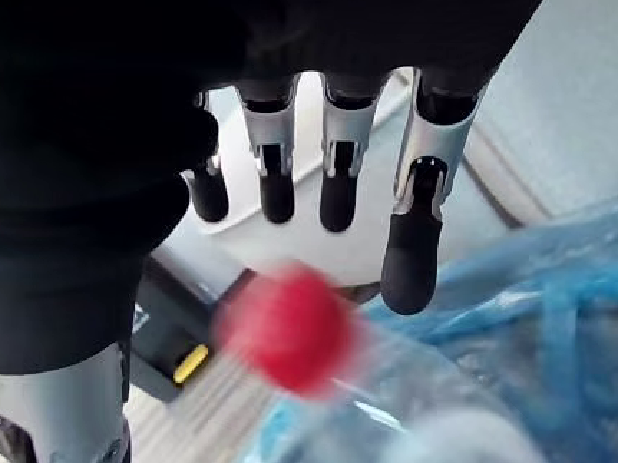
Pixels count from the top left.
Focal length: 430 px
**Guess how far the spot at column 284, row 326 is from the lens. I need it in cm. Reply in plain English.**
Somewhere near 12 cm.

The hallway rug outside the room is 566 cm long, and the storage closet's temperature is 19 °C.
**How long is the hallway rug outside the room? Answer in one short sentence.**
The hallway rug is 566 cm long.

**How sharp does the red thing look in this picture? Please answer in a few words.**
Very blurry

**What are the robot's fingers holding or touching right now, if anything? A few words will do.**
Nothing that can be seen

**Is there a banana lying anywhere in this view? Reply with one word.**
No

